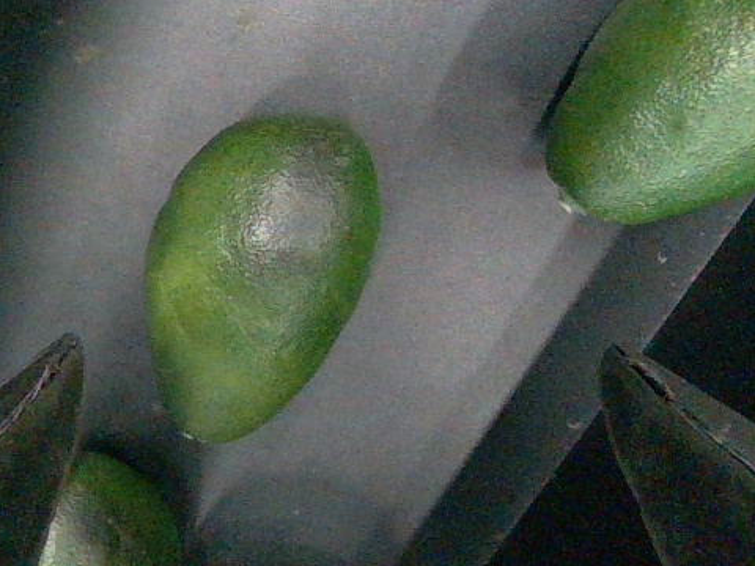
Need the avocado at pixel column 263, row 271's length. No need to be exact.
9 cm

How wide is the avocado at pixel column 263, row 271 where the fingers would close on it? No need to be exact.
5 cm

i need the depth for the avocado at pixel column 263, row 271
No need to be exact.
14 cm

